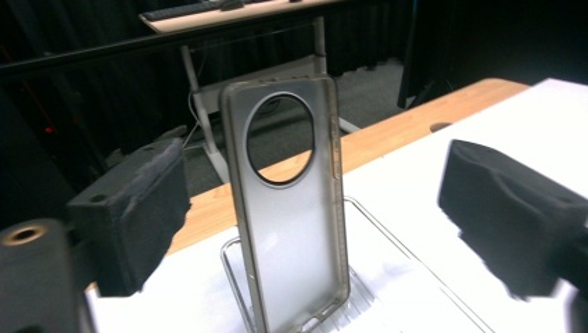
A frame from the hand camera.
> Are the camera and the spot at (350, 20) less than 3.2 m apart? Answer in JSON.
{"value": true}
> What's the z-distance of the spot at (25, 163) from the camera, in m? A rough figure will do. Answer in JSON.
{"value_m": 1.0}
> Would you say the translucent phone case or the spot at (344, 49) is farther from the camera? Answer in JSON.
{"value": "spot at (344, 49)"}
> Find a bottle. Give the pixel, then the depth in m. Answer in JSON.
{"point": null, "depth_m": null}
